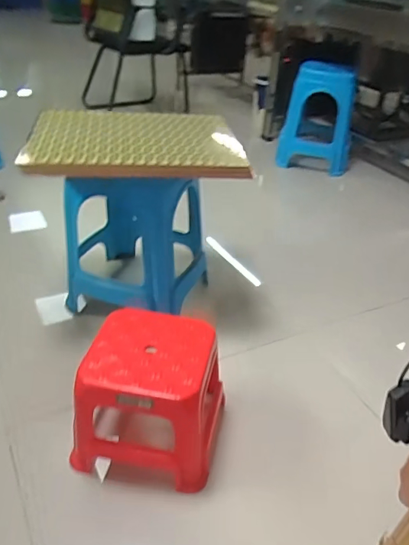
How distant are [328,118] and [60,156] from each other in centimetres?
176.9

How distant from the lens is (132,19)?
2455 millimetres

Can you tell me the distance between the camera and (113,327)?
0.89 meters

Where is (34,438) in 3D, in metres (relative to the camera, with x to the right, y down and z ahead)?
(-0.384, 0.377, 0.992)

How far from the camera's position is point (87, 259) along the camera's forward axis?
1.52 metres

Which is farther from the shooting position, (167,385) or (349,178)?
(349,178)

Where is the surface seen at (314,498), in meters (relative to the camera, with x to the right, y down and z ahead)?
(0.248, 0.506, 0.944)

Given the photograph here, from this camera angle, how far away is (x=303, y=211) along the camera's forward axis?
7.002 feet

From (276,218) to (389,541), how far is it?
5.609 feet

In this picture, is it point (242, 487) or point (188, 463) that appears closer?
point (188, 463)

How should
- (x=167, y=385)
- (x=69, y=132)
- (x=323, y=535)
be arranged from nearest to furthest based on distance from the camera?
(x=167, y=385) < (x=323, y=535) < (x=69, y=132)

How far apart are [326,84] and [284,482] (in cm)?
189.9

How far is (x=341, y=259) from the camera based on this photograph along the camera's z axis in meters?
1.91

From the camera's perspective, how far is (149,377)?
2.617 ft

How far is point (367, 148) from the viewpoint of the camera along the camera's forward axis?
8.035 feet

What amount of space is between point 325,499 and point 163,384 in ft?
1.59

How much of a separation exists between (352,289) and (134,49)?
172.9cm

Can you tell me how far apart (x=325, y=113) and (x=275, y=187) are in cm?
52.1

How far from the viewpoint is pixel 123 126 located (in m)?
1.19

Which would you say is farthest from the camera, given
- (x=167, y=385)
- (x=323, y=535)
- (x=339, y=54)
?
(x=339, y=54)

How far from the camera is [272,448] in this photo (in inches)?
39.82

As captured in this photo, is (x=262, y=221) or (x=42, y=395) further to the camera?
(x=262, y=221)

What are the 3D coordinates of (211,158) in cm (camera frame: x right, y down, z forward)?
(1.7, -25.8, 107.3)
